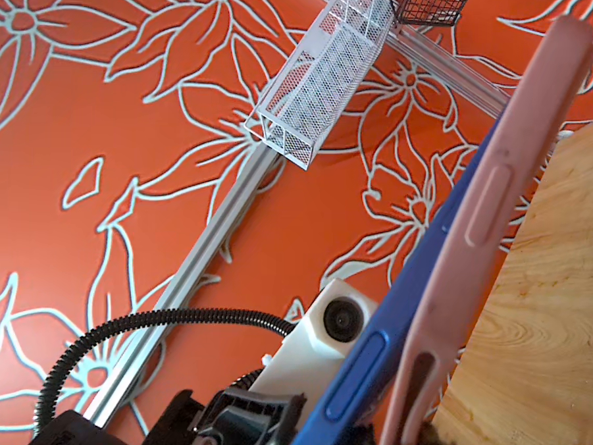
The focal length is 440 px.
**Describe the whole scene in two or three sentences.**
An orange-red surface with a pale floral outline pattern fills most of the view, with silver metal rails, a white mesh basket and part of a black mesh basket on it. Near the bottom are a black ridged hose and a white housing with a round dark lens. Long blue and pink pieces that look like phone cases seen edge-on stand in the foreground, and a wooden surface is at the right.

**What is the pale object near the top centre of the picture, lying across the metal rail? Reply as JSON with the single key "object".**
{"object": "white mesh basket"}

**Which has more distance from the camera: pixel column 460, row 201 or pixel column 511, row 293?**
pixel column 511, row 293

**Please determine how far apart pixel column 240, row 251 and pixel column 204, row 153 are. (Unit: mm) Just the number.**
159

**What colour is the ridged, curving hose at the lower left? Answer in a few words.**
Black.

